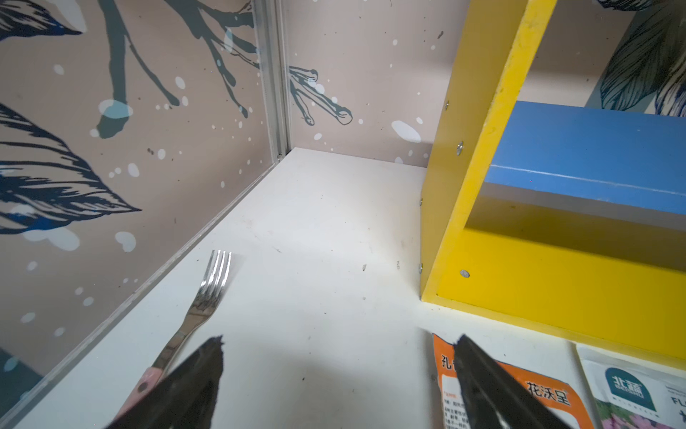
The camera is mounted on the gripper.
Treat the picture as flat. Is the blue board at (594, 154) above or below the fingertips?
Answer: In the picture, the blue board at (594, 154) is above the fingertips.
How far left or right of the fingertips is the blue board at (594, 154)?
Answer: I'd say 0.181 meters to the right.
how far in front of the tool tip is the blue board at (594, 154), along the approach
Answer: 0.106 meters ahead.
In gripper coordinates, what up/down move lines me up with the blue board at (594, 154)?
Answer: It's 0.044 meters up.
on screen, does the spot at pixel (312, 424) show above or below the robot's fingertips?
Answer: The spot at pixel (312, 424) appears below the robot's fingertips in the photo.
